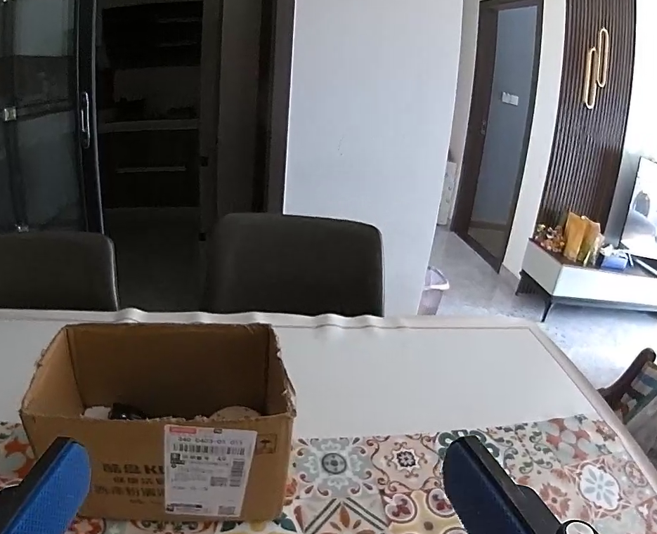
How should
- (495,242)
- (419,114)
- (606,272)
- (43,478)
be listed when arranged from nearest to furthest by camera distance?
(43,478) → (419,114) → (606,272) → (495,242)

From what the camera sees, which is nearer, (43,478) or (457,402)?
(43,478)

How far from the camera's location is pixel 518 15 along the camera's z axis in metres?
2.974

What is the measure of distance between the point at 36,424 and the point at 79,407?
6.54 inches

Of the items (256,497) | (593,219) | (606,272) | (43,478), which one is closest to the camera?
(43,478)

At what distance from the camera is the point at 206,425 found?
315mm

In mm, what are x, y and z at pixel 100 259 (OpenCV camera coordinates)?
(-433, -22, 748)

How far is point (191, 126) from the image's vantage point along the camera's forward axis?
10.465ft

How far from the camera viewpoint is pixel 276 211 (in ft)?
5.160

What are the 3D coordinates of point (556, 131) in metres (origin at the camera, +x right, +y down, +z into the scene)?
(1.493, -0.897, 2.437)

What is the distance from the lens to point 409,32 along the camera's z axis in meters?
1.382

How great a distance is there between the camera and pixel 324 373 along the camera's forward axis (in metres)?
0.641

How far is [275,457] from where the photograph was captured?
0.345 meters

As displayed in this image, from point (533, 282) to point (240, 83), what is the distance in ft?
7.259

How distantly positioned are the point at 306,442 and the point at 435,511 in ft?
0.600

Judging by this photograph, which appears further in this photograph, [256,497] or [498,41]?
[498,41]

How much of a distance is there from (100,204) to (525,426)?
1623 mm

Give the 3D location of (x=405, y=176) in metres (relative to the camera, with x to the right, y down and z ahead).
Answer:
(0.295, -0.347, 1.612)

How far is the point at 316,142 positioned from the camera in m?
1.498

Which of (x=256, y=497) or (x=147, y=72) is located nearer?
(x=256, y=497)

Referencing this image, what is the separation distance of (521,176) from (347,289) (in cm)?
243.0

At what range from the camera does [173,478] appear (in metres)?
0.333

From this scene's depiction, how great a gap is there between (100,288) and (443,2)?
1.471m
